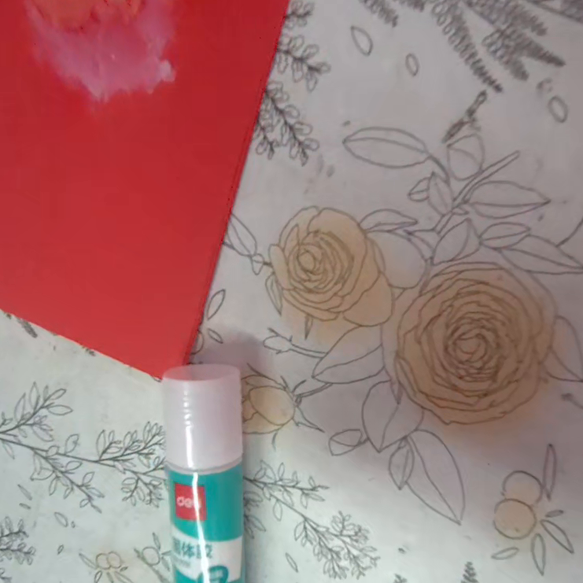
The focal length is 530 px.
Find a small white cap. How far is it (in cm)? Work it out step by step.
Pixel: (204, 426)
Edge pixels: (164, 418), (240, 415)
Apparent size = √((240 − 164)² + (418 − 415)²) = 76 px
Real size ≈ 1.8 cm
Depth = focal length × real size / apparent size = 530 × 1.8 / 76 = 12.6 cm
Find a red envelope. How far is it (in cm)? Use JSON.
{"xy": [84, 13], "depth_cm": 13.4}
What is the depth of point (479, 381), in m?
0.13
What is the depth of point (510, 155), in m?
0.12
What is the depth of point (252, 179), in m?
0.13
